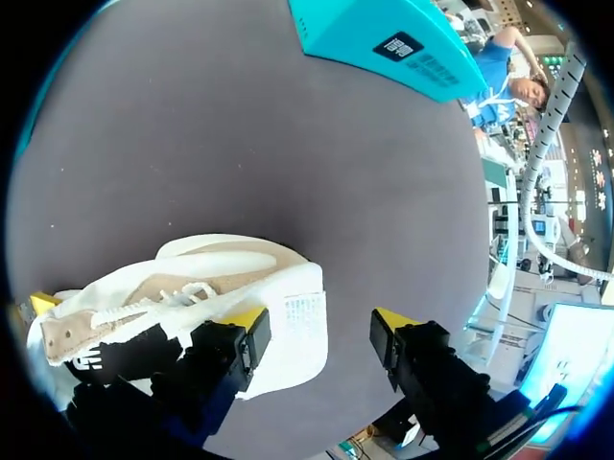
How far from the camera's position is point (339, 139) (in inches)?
7.97

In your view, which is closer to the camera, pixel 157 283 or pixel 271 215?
pixel 157 283

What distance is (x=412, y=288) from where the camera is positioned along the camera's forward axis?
281 mm

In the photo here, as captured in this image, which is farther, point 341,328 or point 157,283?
point 341,328

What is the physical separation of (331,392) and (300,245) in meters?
0.211

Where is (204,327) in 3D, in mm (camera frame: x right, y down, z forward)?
(-50, 40, 70)

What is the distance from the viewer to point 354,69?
21.1cm

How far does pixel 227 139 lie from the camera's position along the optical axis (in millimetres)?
146

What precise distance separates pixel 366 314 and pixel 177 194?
239 millimetres

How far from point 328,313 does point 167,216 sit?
182mm

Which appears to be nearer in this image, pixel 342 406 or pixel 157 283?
pixel 157 283

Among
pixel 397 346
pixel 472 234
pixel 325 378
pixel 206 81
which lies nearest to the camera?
pixel 397 346

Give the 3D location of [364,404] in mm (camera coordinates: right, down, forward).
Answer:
(75, 297, 255)

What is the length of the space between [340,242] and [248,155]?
0.123m

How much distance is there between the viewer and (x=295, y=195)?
0.182 metres

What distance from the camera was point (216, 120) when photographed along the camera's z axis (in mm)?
138

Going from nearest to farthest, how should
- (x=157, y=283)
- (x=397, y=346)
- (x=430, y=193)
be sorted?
(x=397, y=346) → (x=157, y=283) → (x=430, y=193)

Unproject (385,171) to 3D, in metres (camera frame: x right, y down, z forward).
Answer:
(0.081, -0.082, 0.239)

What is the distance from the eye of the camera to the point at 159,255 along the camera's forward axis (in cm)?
11.7

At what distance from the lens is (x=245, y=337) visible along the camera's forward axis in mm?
72

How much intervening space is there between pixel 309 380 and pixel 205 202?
8.81 inches

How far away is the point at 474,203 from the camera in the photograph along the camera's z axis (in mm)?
434

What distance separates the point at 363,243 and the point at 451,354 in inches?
6.79
